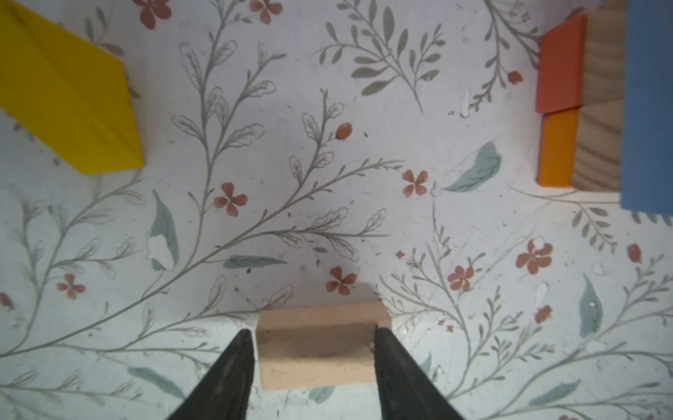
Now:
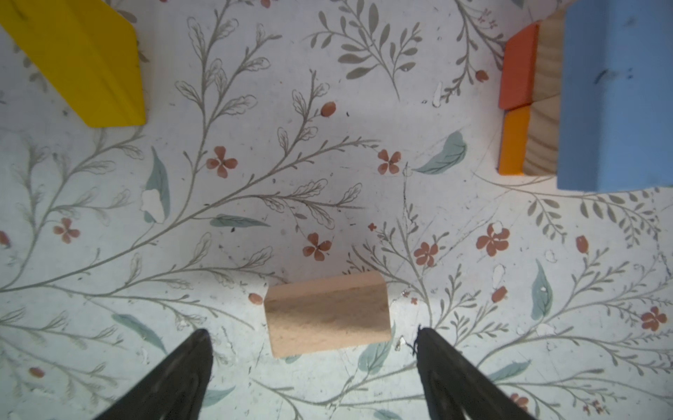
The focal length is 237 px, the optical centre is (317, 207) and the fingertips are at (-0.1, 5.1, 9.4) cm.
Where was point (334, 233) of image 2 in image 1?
[359, 264]
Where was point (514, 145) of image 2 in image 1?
[558, 154]
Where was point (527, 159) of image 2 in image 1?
[576, 172]
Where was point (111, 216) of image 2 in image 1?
[117, 267]
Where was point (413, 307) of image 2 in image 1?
[449, 335]
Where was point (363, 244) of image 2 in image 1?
[391, 273]
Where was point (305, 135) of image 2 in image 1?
[320, 162]
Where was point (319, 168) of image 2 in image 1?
[338, 196]
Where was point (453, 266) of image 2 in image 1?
[491, 288]
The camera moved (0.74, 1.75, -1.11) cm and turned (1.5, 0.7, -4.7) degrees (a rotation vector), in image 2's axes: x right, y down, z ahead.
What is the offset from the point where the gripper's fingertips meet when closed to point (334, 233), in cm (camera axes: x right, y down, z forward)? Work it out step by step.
Same point in image 1: (359, 264)
Lens distortion: small
With the camera's turn undone = (359, 264) rotated by (-1.5, -0.7, 4.7) degrees = (351, 274)
Parallax in y = 274 - 233 = 41 px
Pixels from centre = 274 - 207 = 67 px
Depth = (focal length × move down - pixels from centre × move ahead) / parallax = (237 × 1.75 - 67 × (-1.11)) / 41 = (414.75 - (-74.37)) / 41 = 489.12 / 41 = 11.9 cm
Right of the camera = (x - centre x) × depth / focal length = (334 - 317) × 11.9 / 237 = 0.9 cm
Down from the camera = (y - centre y) × depth / focal length = (233 - 207) × 11.9 / 237 = 1.3 cm
Offset = (right, down, depth) - fingertips = (0.9, 1.3, 11.9) - (-0.1, 5.1, 9.4) = (1.0, -3.8, 2.5) cm
Would the fingertips close on that exact spot? no
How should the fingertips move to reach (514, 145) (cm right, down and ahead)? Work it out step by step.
Same point in image 1: (558, 154)
Lens distortion: small
With the camera's turn undone = (558, 154) rotated by (-1.5, -0.7, 4.7) degrees = (554, 181)
Parallax in x = 554 - 514 = 40 px
Pixels from centre = 554 - 317 = 237 px
Depth = (focal length × move right - pixels from centre × move ahead) / parallax = (237 × 0.74 - 237 × (-1.11)) / 40 = (175.38 - (-263.07)) / 40 = 438.45 / 40 = 11.0 cm
Right of the camera ≈ 9.3 cm
Down from the camera ≈ -2.7 cm
Offset = (right, down, depth) - fingertips = (9.3, -2.7, 11.0) - (-0.1, 5.1, 9.4) = (9.4, -7.8, 1.6) cm
Would the fingertips close on that exact spot? no
